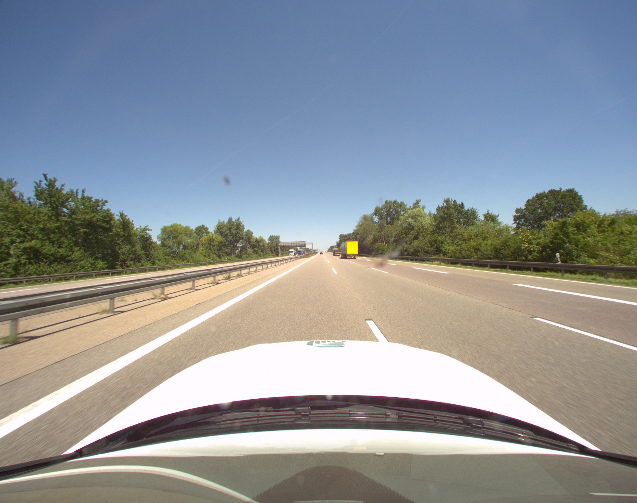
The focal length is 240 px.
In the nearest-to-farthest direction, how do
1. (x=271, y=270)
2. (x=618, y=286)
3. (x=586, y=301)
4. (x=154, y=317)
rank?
(x=154, y=317) → (x=586, y=301) → (x=618, y=286) → (x=271, y=270)

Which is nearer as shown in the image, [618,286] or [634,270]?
[618,286]

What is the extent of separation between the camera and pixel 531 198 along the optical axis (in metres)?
75.1

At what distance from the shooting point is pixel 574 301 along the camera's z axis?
6884 millimetres

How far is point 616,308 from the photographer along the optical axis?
606 cm

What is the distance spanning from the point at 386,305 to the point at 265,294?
4.53 m

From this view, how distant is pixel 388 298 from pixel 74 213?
118 feet

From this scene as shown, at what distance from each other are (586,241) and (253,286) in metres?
19.1

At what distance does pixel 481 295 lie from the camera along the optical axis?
8.17m

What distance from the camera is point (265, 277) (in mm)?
14856

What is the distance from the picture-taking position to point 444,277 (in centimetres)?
1344

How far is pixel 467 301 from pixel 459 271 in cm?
1152

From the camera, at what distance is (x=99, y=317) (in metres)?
6.00

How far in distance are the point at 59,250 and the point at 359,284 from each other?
105 feet

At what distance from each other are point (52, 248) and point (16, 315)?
29.8 meters

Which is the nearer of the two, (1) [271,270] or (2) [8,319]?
(2) [8,319]

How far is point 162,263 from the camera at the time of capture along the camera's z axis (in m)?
41.2

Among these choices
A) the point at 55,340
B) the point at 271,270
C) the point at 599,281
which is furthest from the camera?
the point at 271,270

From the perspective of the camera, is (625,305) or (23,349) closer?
(23,349)

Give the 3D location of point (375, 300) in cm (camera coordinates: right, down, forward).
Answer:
(163, 156, 738)

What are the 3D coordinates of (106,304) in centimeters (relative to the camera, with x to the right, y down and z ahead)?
(-718, 177, 790)

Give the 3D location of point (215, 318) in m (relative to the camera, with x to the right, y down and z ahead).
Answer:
(-2.54, 1.60, 5.60)

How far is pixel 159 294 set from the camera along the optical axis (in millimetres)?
9516
